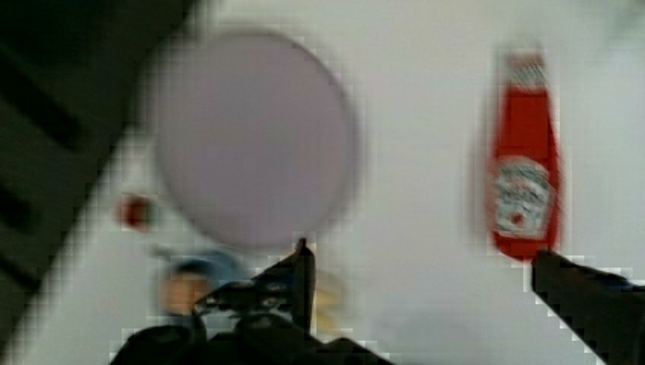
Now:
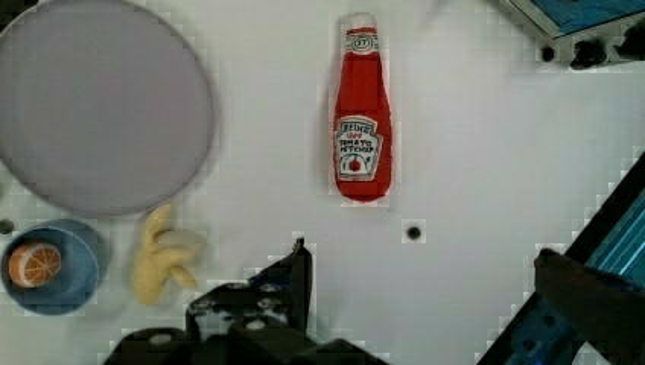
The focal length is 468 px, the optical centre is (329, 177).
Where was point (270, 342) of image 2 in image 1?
on the gripper
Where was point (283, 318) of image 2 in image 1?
on the gripper
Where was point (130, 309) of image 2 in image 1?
out of view
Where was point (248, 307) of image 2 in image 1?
on the gripper
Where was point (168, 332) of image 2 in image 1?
on the gripper
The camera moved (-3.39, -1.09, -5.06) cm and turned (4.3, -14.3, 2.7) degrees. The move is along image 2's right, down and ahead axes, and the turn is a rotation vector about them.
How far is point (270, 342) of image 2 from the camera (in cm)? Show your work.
Same point in image 1: it moves with the camera, so can't triangulate
Depth by eye ≈ 9.5 cm
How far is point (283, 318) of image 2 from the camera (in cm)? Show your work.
Same point in image 1: it moves with the camera, so can't triangulate
Depth by eye ≈ 10.7 cm
